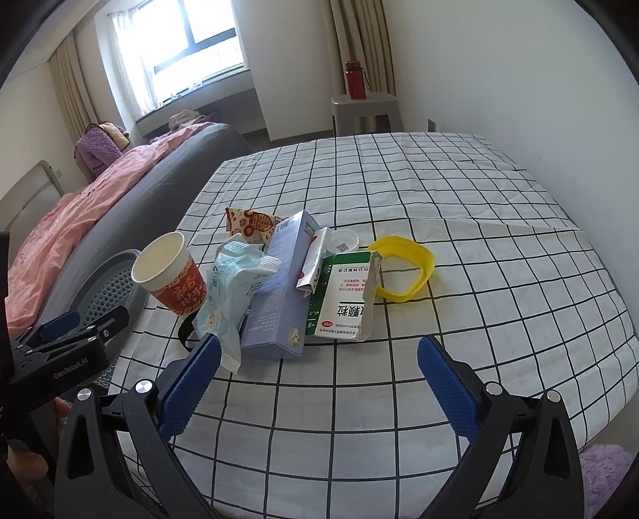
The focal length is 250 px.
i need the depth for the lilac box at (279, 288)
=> ~20.1 centimetres
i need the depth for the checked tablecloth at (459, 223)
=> ~27.3 centimetres
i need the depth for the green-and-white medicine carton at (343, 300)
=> ~19.5 centimetres
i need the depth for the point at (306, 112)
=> ~171.0 centimetres
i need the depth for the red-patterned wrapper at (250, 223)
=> ~29.5 centimetres
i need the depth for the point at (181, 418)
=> ~6.4 centimetres
